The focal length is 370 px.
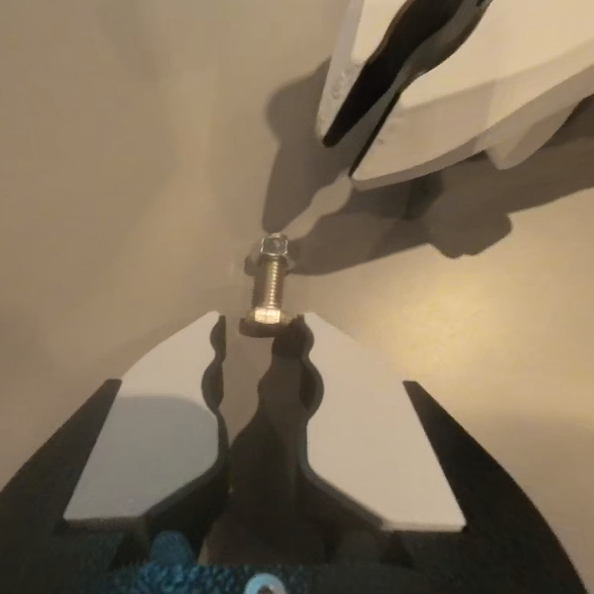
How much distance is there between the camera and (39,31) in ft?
0.598

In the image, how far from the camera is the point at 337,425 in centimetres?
7.9

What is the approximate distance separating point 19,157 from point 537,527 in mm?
222

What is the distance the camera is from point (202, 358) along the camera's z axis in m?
0.098

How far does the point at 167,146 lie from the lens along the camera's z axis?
0.553 feet

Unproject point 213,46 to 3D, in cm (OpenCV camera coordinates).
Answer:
(-4.1, -11.4, 18.3)

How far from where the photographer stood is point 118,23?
7.28 inches

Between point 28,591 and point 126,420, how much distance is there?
34 mm

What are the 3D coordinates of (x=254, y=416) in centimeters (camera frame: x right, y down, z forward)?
(-1.8, 4.8, 13.8)

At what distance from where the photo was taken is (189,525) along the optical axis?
64 mm

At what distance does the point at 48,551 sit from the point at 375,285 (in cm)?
13.4

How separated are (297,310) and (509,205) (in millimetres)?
98

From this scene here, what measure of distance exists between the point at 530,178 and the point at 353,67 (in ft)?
0.344

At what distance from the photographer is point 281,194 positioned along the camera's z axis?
0.164 metres

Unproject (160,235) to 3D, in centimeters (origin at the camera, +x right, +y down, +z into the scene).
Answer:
(-6.0, -2.5, 15.7)

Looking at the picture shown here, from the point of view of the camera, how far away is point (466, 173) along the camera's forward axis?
170 mm

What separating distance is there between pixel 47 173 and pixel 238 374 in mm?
126

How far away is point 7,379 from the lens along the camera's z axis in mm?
137
